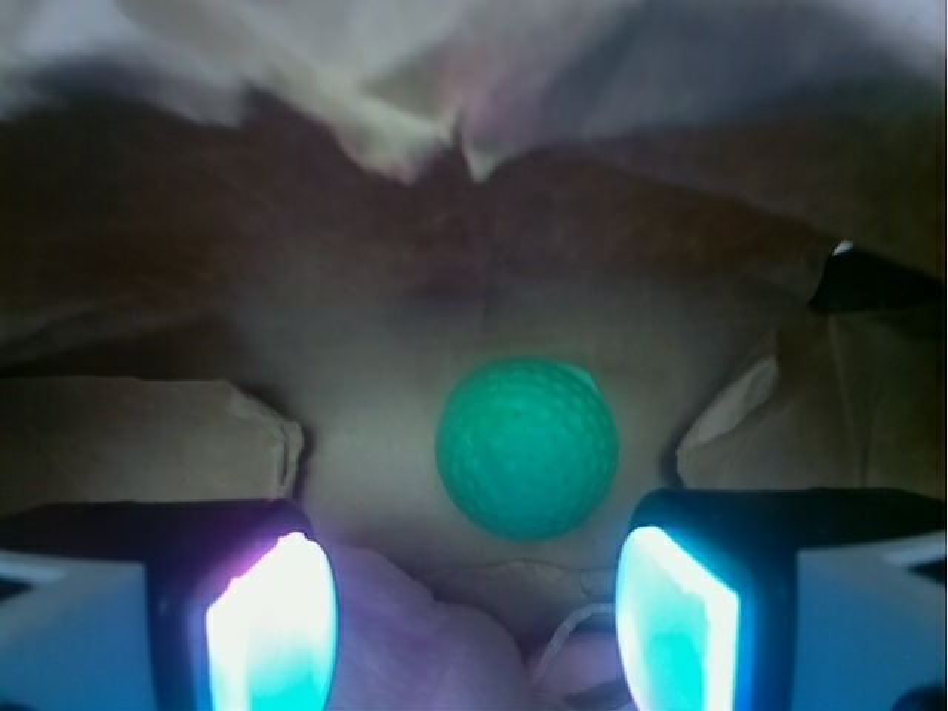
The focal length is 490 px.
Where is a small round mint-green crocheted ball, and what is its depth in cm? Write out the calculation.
Position in the image: (528, 437)
Endpoints: (436, 448), (616, 448)
Apparent size = 616 - 436 = 180 px
Physical size ~ 3.7 cm
Distance from the camera = focal length * physical size / apparent size = 490 * 3.7 / 180 = 10.1 cm
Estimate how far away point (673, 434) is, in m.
0.125
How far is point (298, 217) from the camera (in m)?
0.109
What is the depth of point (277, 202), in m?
0.103
